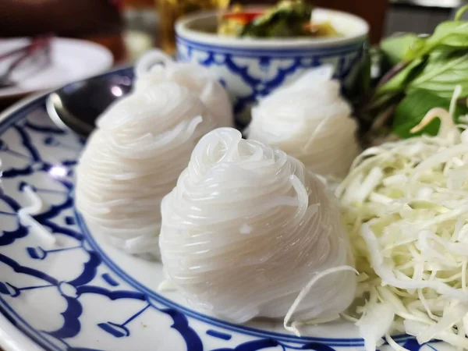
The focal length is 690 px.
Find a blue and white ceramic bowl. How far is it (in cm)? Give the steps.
Location: (271, 55)
Edge pixels: (179, 58), (364, 52)
Size in pixels = √((364 − 179)² + (58 − 52)²) = 185 px
Physical size ≈ 11.0 cm
Depth = focal length × physical size ÷ size in pixels = 690 × 11.0 ÷ 185 = 41.0 cm
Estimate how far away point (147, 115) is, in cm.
33.5
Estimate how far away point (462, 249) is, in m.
0.303
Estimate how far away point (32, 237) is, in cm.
34.3
